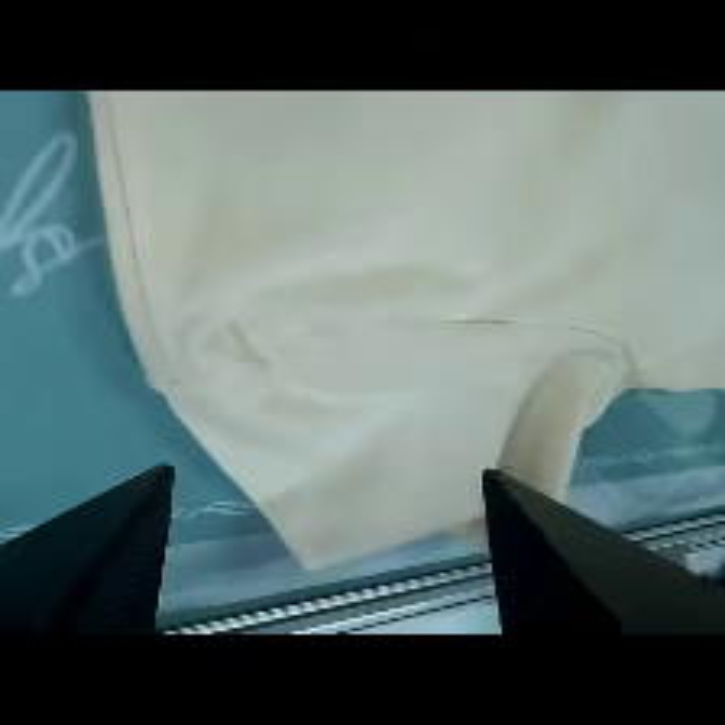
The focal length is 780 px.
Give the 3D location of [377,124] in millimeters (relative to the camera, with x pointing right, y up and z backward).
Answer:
(11, 68, -210)

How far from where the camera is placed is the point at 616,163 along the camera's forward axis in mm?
258

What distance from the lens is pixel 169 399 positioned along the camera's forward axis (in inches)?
9.68

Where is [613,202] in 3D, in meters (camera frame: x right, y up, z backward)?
(0.096, 0.060, -0.271)

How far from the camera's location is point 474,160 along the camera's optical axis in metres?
0.23

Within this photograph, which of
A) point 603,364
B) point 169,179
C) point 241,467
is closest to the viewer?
point 169,179

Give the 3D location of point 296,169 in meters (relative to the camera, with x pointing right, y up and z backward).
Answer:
(-0.011, 0.055, -0.209)

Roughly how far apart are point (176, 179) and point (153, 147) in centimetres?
1.1

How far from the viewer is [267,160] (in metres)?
0.20

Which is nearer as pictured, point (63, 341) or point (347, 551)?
point (63, 341)

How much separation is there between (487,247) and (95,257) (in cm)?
12.7

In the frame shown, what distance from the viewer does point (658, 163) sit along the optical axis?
10.50 inches

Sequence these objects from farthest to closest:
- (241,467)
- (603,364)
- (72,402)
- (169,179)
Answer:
(603,364), (241,467), (72,402), (169,179)

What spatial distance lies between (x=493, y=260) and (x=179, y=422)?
0.12 metres

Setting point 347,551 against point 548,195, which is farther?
point 347,551

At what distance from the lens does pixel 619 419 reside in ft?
1.27

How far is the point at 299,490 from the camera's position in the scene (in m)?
0.31

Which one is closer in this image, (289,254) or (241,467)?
(289,254)

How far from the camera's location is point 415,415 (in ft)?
1.02

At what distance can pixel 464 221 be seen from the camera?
248 millimetres

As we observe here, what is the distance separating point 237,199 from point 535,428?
204mm

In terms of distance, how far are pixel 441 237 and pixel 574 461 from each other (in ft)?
0.64

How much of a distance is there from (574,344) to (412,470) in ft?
0.28
